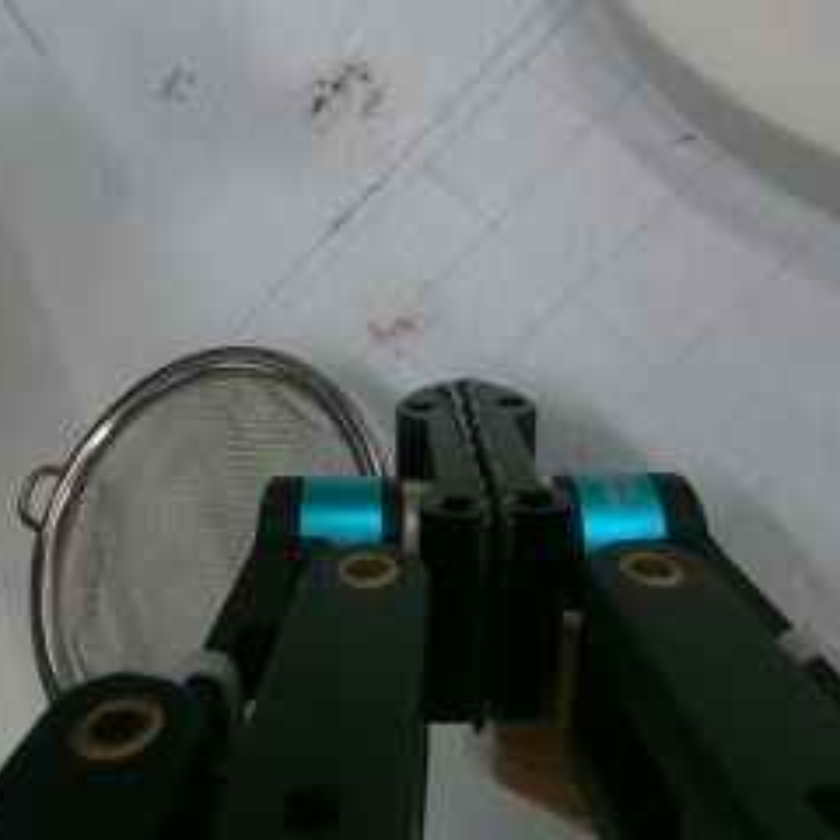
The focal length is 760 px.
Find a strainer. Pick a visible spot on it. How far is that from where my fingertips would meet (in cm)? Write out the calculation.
Where the fingertips would meet: pixel (440, 463), depth ~ 11.2 cm
Strainer: pixel (236, 418), depth ~ 13.4 cm
Ahead = object depth - fingertip depth = 13.4 - 11.2 = 2.2 cm
Right of the fingertips ~ -3.4 cm
Down from the fingertips ~ -0.7 cm
Straight-line distance = sqrt(ahead**2 + right**2 + down**2) = sqrt(2.2**2 + (-3.4)**2 + (-0.7)**2) = 4.1 cm
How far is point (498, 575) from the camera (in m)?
0.07
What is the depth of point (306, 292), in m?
0.14
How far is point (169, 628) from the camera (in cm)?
12.7
